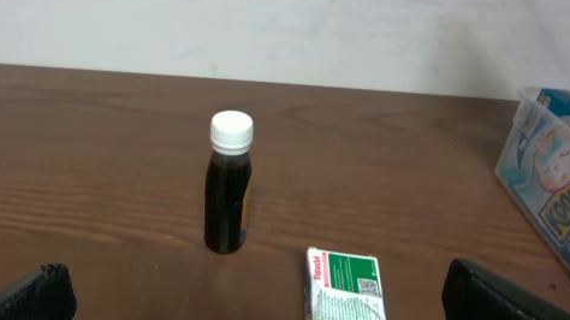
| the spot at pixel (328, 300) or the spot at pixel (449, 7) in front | The spot at pixel (328, 300). |
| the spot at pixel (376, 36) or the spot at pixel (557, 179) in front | The spot at pixel (557, 179). |
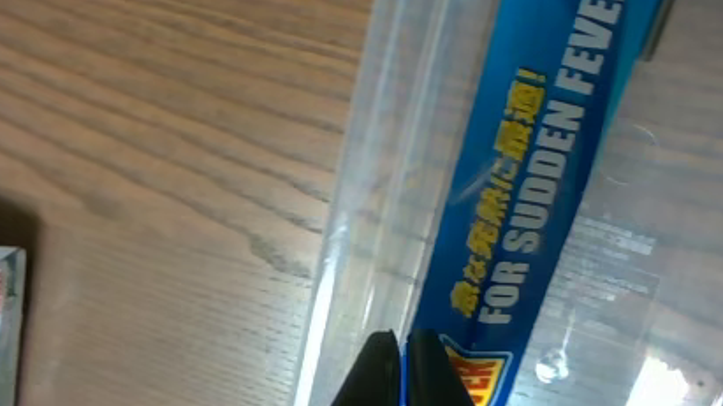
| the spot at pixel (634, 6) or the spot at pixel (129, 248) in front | The spot at pixel (634, 6). |
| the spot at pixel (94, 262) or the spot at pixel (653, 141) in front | The spot at pixel (653, 141). |
